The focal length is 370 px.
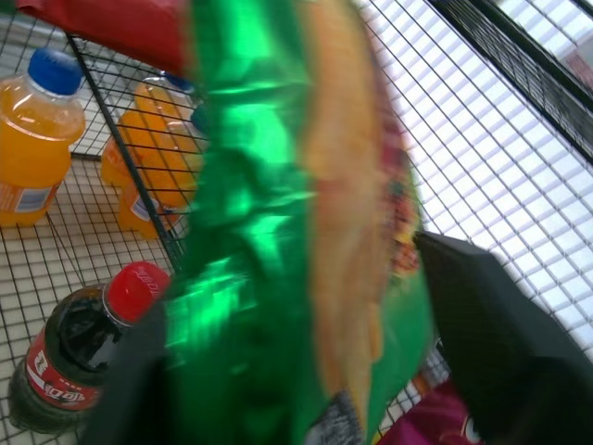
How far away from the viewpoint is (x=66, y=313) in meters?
0.196

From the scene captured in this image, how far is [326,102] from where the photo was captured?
74 millimetres

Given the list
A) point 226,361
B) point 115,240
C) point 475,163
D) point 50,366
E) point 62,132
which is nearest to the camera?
point 226,361

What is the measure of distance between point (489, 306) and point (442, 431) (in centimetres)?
10.8

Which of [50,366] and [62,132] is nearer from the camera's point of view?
[50,366]

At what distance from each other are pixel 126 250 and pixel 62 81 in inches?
7.35

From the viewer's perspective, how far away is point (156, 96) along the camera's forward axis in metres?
0.354

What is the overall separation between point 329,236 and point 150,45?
175mm

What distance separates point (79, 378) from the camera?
193mm

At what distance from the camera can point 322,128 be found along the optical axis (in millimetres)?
73

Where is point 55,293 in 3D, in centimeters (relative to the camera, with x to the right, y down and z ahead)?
(-20.4, 6.3, 31.0)

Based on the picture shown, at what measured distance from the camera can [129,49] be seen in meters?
0.186

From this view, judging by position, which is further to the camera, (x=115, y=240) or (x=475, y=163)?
(x=475, y=163)

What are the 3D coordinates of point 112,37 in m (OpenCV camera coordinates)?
(-0.089, -0.090, 0.178)

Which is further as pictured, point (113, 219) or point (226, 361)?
point (113, 219)

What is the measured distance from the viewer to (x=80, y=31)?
0.168m

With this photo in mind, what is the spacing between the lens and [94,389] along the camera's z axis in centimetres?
20.0

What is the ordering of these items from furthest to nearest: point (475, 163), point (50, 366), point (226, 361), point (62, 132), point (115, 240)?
1. point (475, 163)
2. point (115, 240)
3. point (62, 132)
4. point (50, 366)
5. point (226, 361)

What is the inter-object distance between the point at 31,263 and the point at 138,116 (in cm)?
16.5

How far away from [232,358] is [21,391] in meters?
0.238

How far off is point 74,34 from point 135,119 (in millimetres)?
202

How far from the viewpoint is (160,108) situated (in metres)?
0.351

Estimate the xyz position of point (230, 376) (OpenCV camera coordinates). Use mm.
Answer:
(-10, 26, 61)
